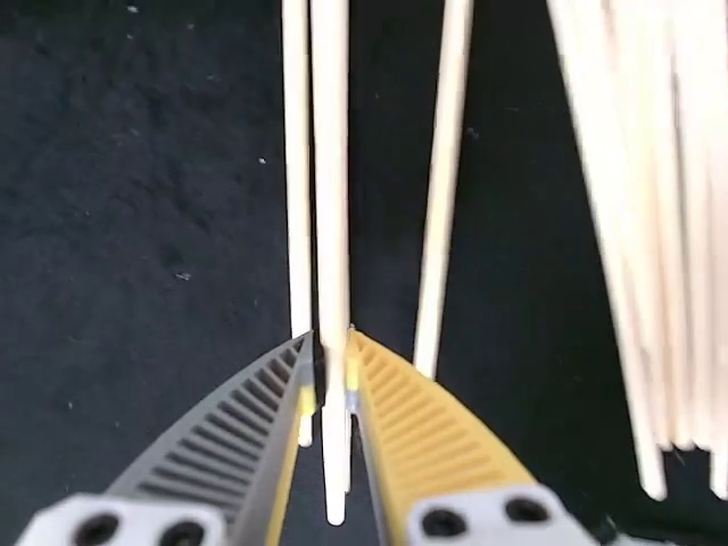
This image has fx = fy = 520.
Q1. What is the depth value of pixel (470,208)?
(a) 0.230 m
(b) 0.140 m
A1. b

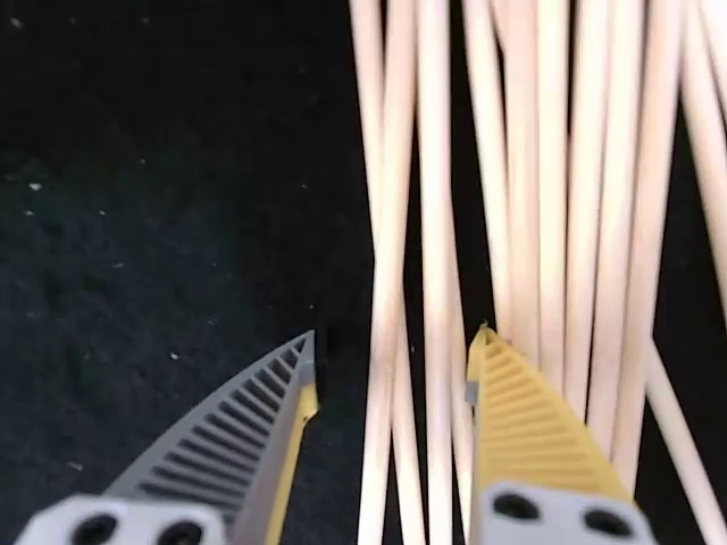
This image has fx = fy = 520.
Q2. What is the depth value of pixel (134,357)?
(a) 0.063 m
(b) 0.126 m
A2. b

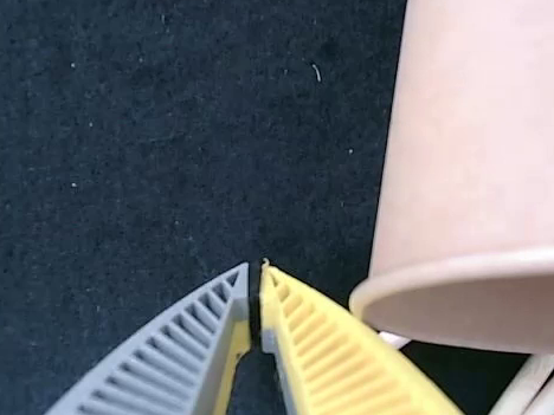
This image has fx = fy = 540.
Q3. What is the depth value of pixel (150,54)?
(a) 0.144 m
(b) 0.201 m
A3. a

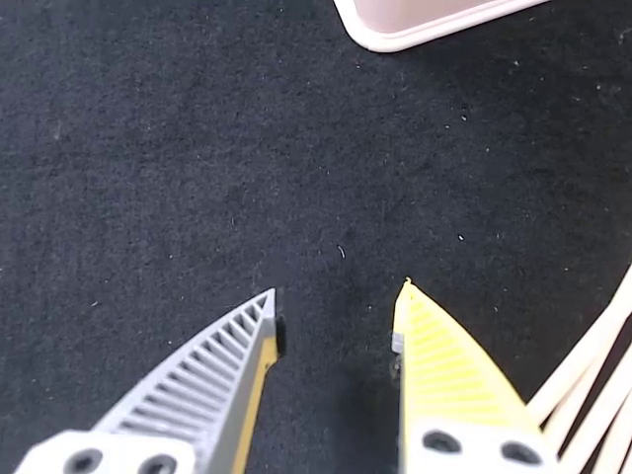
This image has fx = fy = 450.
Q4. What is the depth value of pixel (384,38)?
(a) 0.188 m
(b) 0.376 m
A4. a

